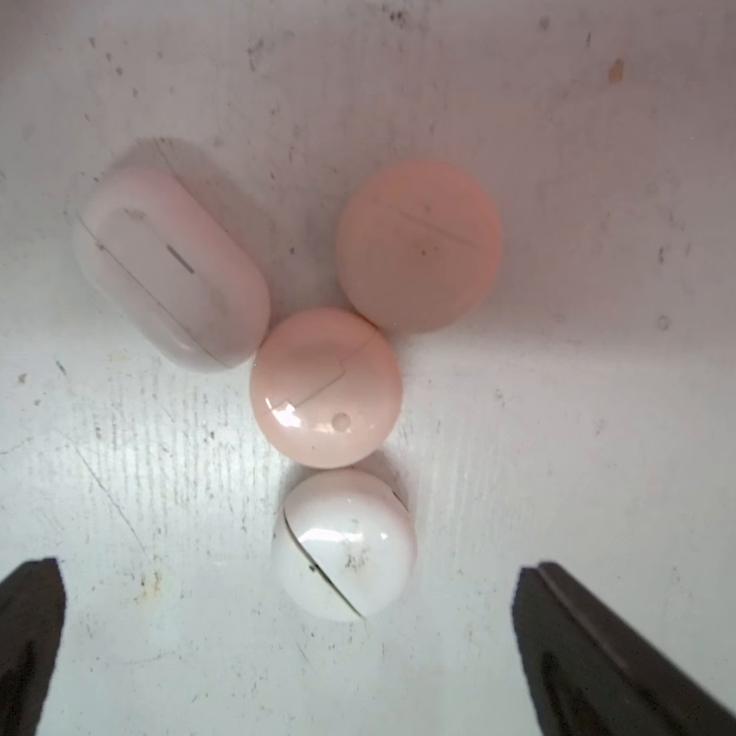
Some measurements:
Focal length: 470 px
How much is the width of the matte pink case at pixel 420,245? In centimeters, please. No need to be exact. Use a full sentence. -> To fit around the matte pink case at pixel 420,245, the fingers should spread 5 centimeters.
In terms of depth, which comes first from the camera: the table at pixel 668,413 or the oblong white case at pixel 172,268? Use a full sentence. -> Comparing the table at pixel 668,413 and the oblong white case at pixel 172,268, the smaller distance from the camera belongs to the oblong white case.
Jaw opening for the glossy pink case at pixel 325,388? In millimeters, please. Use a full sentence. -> The real-world width of the glossy pink case at pixel 325,388 is close to 48 millimeters.
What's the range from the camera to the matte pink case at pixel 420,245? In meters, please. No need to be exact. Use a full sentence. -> From where the picture was taken, the matte pink case at pixel 420,245 is about 0.14 meters away.
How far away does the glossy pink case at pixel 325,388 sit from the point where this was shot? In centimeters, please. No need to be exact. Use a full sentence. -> The camera is separated from the glossy pink case at pixel 325,388 by 15 centimeters.
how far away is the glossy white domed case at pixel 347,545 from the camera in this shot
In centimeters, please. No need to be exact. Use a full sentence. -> The distance from the camera to the glossy white domed case at pixel 347,545 is 16 centimeters.
